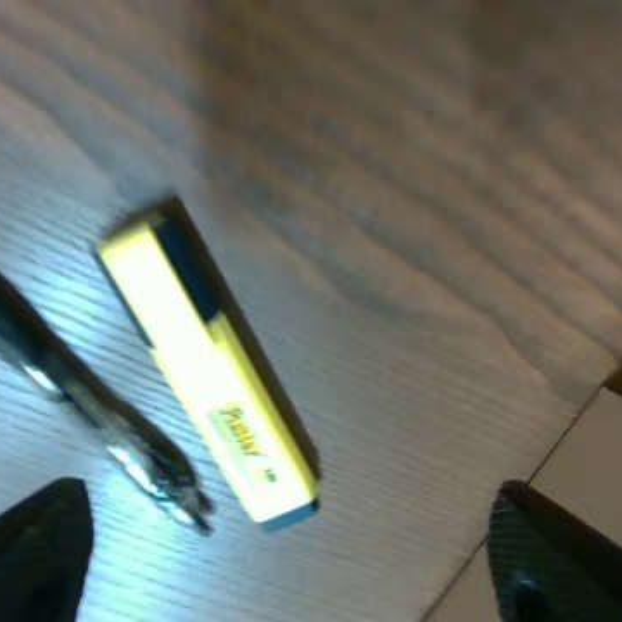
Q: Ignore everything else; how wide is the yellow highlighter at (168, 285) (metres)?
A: To fit around the yellow highlighter at (168, 285), the fingers should spread 0.025 metres.
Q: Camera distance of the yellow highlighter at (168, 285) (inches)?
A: The camera sees the yellow highlighter at (168, 285) at a depth of 6.2 inches.
